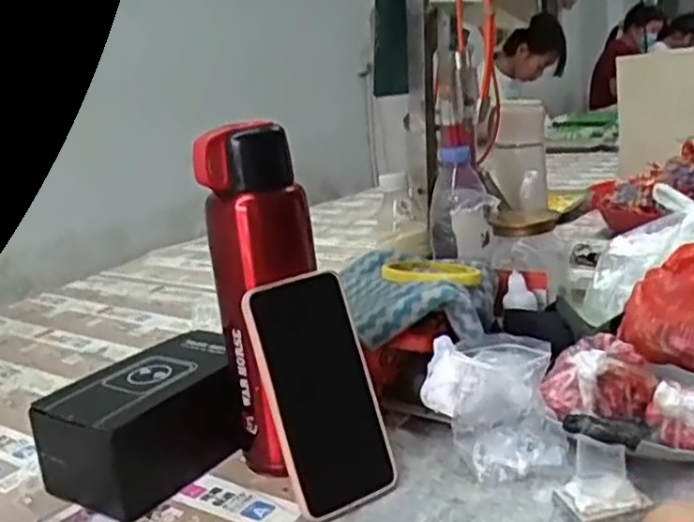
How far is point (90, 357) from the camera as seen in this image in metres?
0.84

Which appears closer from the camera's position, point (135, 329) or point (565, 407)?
point (565, 407)

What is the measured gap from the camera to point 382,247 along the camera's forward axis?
780 millimetres

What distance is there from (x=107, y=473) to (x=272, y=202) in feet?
0.73

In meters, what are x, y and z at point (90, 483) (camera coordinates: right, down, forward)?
(-0.186, 0.162, 0.528)

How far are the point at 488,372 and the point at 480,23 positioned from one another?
0.44m

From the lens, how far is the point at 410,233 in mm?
795

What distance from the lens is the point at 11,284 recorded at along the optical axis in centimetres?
217.3

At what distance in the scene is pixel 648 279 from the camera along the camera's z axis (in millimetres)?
607

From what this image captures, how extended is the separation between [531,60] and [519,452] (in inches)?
83.89

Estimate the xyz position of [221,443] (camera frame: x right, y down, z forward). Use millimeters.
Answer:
(-102, 149, 592)

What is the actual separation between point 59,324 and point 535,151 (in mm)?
676

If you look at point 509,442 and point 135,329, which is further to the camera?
point 135,329

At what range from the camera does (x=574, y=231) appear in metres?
1.20

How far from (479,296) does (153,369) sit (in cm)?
29.6

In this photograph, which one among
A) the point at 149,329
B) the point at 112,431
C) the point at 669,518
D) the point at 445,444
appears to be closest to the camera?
the point at 669,518

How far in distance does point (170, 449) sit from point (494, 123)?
0.62 meters

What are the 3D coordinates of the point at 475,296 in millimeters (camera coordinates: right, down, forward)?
(118, 32, 664)

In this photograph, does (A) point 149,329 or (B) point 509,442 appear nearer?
(B) point 509,442

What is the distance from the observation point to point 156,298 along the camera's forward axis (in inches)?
41.21

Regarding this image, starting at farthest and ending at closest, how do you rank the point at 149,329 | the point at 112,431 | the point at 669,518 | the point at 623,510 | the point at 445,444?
the point at 149,329
the point at 445,444
the point at 112,431
the point at 623,510
the point at 669,518

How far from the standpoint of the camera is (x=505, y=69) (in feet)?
8.24

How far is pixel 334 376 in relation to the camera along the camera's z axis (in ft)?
1.85
